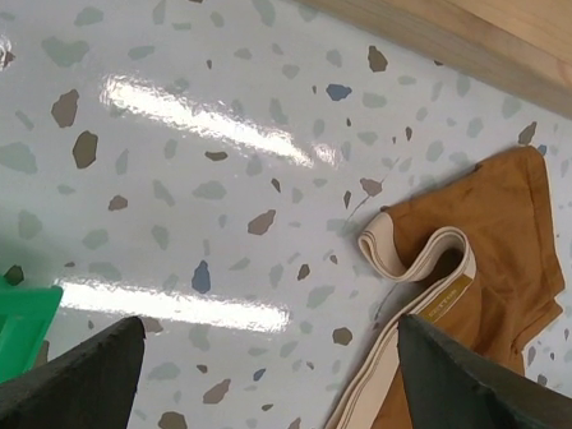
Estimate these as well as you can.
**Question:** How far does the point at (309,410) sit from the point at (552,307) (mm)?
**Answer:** 260

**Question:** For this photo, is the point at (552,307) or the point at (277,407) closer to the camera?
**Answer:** point at (277,407)

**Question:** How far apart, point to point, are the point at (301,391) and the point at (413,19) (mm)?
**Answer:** 266

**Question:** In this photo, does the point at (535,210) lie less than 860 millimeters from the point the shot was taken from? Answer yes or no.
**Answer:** Yes

